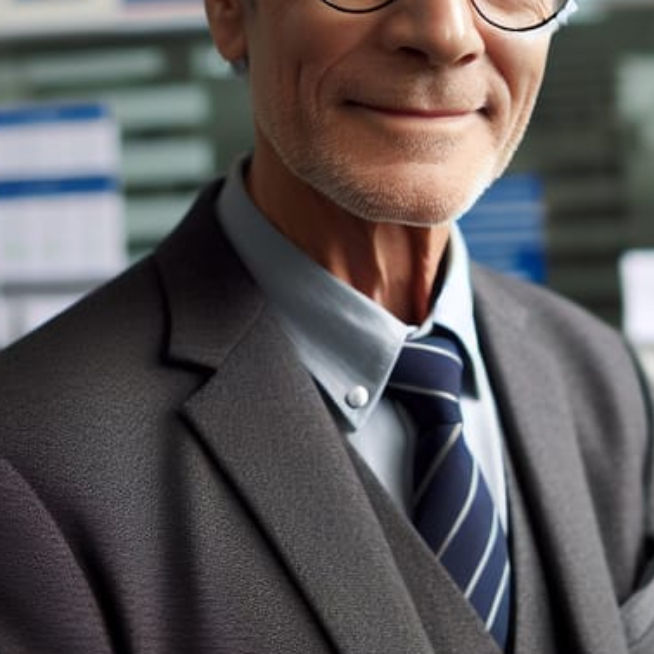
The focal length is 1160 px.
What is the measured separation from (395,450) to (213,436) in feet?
0.58

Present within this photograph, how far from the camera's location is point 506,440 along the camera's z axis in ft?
3.76

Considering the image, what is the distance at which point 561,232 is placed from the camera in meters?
4.71

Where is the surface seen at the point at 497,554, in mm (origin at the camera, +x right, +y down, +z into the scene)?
(151, 200, 1041)

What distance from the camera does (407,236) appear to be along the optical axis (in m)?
1.07

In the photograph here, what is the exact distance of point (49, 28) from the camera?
4.44m

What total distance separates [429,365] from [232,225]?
0.23 m

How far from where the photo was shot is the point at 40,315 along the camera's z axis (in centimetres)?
481

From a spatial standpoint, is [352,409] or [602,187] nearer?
[352,409]

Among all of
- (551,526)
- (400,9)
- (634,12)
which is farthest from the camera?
(634,12)

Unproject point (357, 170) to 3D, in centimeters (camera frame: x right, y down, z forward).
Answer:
(2, -13, 94)

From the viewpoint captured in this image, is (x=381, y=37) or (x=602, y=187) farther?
(x=602, y=187)

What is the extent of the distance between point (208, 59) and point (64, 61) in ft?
1.93

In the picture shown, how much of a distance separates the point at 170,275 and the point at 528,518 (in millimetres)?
404

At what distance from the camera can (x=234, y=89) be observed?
4.71 meters

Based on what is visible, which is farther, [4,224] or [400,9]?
[4,224]

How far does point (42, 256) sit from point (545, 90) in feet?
7.12

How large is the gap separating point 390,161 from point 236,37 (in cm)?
22

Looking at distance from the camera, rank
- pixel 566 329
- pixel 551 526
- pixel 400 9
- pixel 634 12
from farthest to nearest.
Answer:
pixel 634 12 → pixel 566 329 → pixel 551 526 → pixel 400 9

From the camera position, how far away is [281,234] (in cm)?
105

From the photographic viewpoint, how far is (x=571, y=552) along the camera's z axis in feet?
3.55

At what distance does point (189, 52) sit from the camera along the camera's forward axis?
469 centimetres

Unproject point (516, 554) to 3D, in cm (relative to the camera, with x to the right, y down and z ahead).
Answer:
(17, 21, 106)
